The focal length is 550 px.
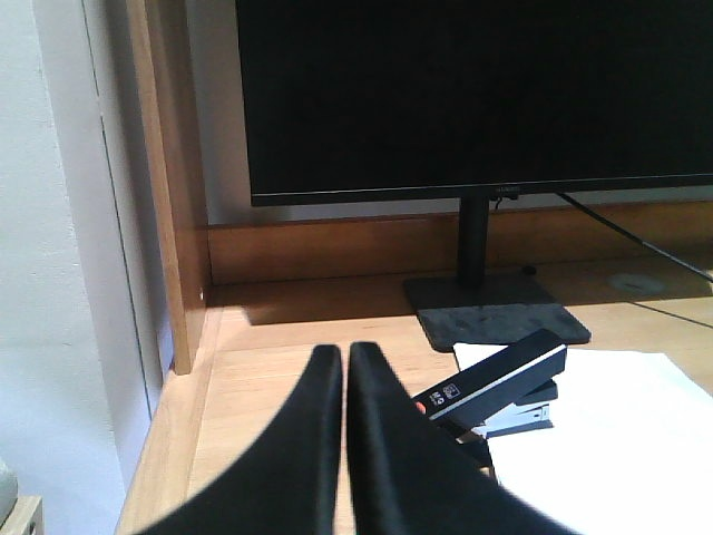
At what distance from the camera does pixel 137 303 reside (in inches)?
24.79

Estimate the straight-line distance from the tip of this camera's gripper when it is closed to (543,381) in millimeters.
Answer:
345

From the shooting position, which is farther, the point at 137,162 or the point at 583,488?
the point at 137,162

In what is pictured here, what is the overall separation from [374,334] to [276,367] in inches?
4.70

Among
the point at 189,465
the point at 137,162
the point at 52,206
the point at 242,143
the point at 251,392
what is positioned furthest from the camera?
the point at 242,143

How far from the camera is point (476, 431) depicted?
1.389ft

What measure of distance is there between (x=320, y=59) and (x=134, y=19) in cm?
16.7

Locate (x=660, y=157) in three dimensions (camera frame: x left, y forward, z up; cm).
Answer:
(-33.1, 57.9, 9.4)

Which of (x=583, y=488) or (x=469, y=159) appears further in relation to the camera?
(x=469, y=159)

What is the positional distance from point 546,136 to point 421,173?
13.2cm

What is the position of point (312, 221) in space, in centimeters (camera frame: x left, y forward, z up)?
(3.9, 74.1, 3.5)

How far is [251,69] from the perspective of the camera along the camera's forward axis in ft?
1.685

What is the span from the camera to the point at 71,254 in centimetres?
48.6

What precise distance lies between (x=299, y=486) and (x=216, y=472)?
1.273 feet

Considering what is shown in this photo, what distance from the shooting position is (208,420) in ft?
1.565

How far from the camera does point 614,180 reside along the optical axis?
0.578 metres

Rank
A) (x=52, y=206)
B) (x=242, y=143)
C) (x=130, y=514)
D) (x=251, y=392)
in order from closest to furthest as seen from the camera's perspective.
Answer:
(x=130, y=514) → (x=52, y=206) → (x=251, y=392) → (x=242, y=143)

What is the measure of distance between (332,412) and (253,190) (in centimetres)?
47.1

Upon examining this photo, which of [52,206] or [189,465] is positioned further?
[52,206]

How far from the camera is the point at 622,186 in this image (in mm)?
582

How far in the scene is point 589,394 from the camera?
49.5cm

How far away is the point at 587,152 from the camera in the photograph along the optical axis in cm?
56.9

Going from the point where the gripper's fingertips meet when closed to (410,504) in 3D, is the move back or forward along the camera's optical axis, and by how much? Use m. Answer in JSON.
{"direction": "back", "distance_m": 0.057}

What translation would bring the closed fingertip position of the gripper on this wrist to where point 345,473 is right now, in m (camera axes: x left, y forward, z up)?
(-0.003, 0.276, -0.130)

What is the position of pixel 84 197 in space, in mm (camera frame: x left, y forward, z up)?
(230, 498, 45)

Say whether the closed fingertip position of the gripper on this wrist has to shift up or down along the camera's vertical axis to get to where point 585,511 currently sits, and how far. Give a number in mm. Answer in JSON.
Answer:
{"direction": "down", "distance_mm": 143}
